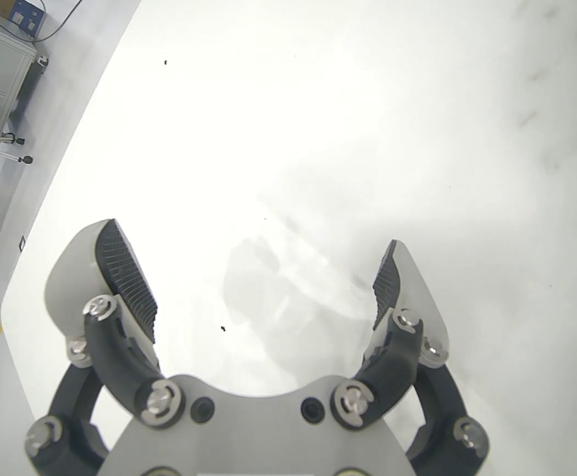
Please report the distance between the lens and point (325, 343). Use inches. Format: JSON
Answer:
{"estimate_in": 6.0}
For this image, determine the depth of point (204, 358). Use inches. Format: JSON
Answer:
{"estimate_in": 7.2}
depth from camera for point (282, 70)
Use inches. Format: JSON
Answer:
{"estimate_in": 6.7}
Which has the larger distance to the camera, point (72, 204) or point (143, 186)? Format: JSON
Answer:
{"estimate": "point (72, 204)"}
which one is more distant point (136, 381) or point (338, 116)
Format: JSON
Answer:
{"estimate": "point (338, 116)"}
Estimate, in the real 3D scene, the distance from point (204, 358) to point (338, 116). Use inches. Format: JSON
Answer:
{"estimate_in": 7.2}
